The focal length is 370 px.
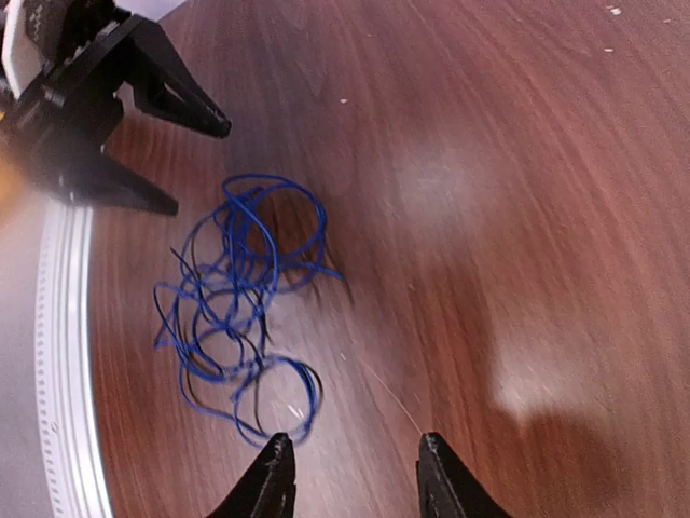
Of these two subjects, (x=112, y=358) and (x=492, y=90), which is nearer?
(x=492, y=90)

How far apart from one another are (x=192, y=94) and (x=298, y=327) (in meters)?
0.143

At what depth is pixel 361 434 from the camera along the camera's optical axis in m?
0.178

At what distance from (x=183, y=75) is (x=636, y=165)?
25.8 centimetres

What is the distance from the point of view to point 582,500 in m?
0.129

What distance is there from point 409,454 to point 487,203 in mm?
140

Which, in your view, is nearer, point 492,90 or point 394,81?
point 492,90

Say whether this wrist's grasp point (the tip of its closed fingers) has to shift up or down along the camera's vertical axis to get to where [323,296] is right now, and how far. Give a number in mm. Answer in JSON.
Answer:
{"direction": "up", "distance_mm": 32}

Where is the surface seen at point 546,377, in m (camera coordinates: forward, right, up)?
(0.155, 0.096, -0.059)

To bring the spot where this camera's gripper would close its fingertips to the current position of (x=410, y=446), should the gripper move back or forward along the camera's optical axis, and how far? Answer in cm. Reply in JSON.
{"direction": "forward", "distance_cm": 7.6}

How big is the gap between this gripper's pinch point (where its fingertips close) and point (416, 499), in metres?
0.102

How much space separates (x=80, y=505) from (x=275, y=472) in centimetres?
34.5

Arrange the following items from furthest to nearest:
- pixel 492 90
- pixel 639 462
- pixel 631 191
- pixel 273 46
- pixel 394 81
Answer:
pixel 273 46
pixel 394 81
pixel 492 90
pixel 631 191
pixel 639 462

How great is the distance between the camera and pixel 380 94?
0.773 ft

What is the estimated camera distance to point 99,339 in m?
0.267

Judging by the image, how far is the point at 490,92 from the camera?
20.8 centimetres

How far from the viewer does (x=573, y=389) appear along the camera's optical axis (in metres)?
0.149

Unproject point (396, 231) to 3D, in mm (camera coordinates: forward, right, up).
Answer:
(204, 26, 14)

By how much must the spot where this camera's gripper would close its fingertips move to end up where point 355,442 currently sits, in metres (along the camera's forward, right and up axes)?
(0.085, 0.001, -0.044)

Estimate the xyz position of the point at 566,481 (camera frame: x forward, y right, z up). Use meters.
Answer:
(0.135, 0.107, -0.111)

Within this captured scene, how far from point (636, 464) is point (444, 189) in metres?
0.186

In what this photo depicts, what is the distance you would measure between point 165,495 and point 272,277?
0.605ft

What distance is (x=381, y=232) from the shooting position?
0.678 ft

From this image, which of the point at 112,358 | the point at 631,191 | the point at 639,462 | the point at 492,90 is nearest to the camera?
the point at 639,462

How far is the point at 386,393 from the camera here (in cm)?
18.0

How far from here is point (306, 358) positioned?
0.200 meters

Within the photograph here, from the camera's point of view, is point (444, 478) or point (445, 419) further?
point (445, 419)
